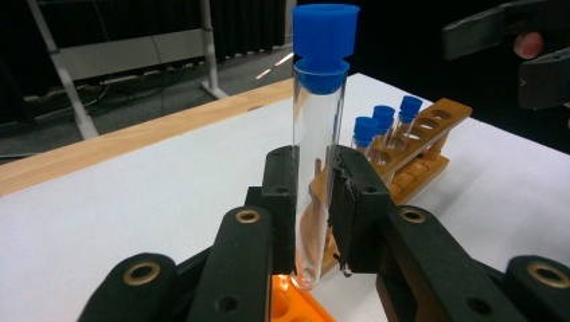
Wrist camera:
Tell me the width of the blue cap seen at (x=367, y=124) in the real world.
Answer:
I'd put it at 1.5 centimetres.
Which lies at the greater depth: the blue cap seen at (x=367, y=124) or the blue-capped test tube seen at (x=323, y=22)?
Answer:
That would be the blue cap.
